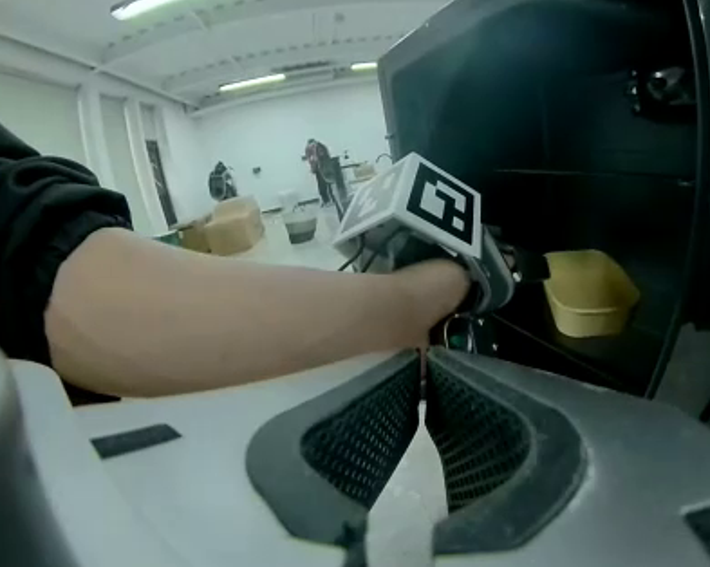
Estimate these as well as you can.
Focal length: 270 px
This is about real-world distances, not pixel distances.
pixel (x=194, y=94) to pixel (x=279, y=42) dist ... 225.7 cm
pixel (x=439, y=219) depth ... 16.0 cm
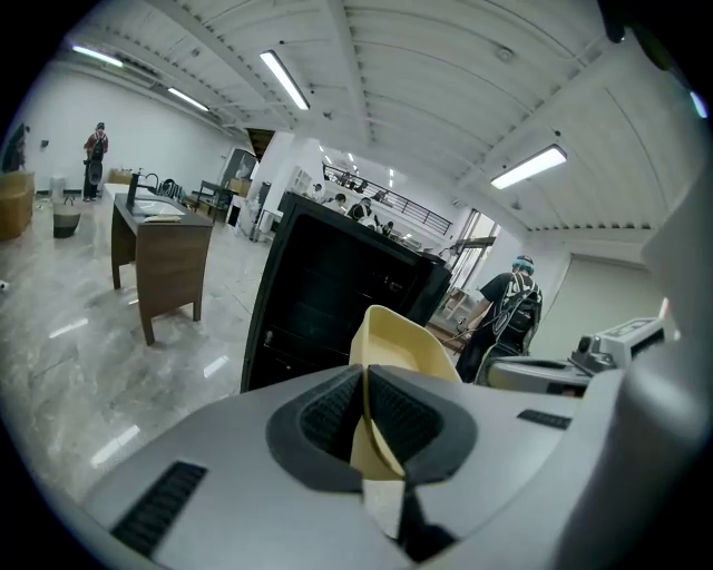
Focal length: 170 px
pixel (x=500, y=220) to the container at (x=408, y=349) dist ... 405.1 cm
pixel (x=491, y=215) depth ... 272.5 cm
